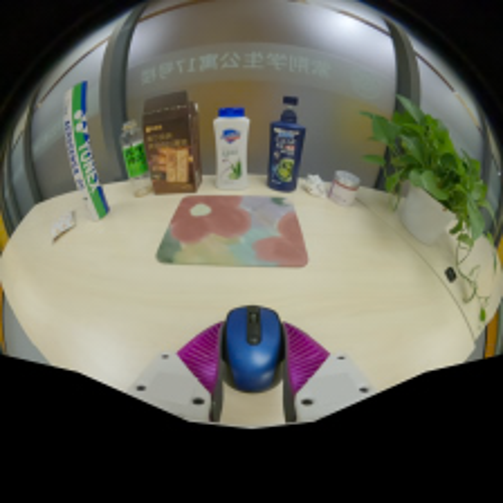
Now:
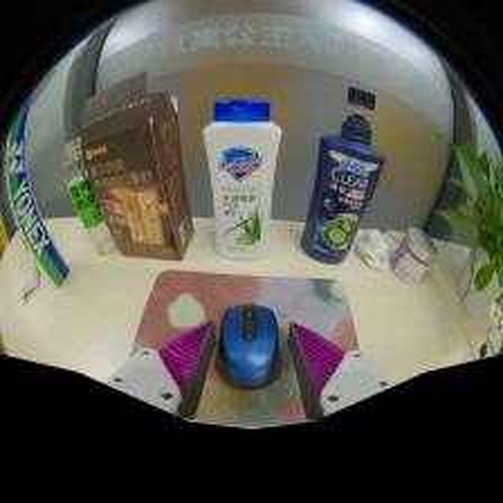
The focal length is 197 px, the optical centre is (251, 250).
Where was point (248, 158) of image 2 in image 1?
[234, 134]
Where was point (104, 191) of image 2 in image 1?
[155, 150]
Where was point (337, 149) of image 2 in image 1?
[278, 127]
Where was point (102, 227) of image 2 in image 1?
[144, 176]
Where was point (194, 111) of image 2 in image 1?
[201, 110]
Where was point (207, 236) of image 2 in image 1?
[210, 181]
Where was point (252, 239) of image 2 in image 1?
[237, 176]
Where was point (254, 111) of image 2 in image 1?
[237, 112]
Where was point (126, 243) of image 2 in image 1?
[161, 184]
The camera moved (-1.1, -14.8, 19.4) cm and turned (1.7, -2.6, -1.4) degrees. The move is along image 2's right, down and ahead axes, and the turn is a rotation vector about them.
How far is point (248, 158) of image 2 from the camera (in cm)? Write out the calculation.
In image 1: (234, 134)
Lens distortion: too large to triangulate
Depth ~ 17.8 cm
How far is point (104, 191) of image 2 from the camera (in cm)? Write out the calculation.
In image 1: (155, 150)
Lens distortion: too large to triangulate
Depth ~ 19.0 cm
